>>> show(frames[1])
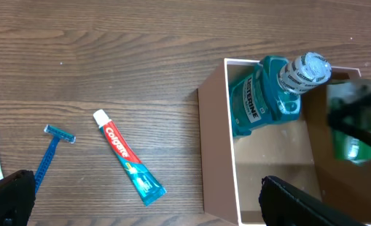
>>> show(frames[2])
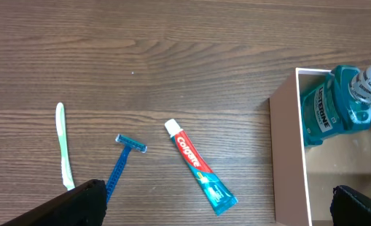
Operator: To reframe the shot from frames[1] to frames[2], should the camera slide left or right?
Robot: left
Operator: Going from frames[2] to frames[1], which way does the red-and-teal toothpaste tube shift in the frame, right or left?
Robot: left
